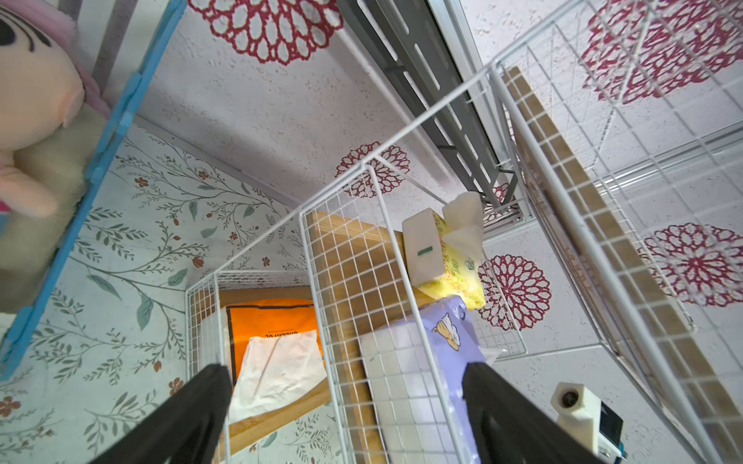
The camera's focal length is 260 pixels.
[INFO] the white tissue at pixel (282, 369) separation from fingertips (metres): 0.267
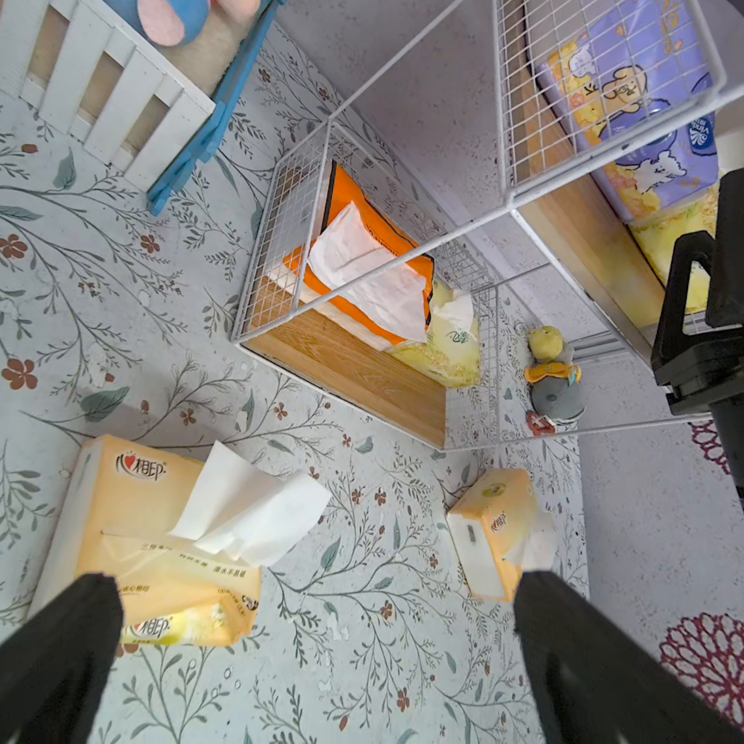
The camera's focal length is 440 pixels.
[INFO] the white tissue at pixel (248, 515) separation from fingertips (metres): 0.162
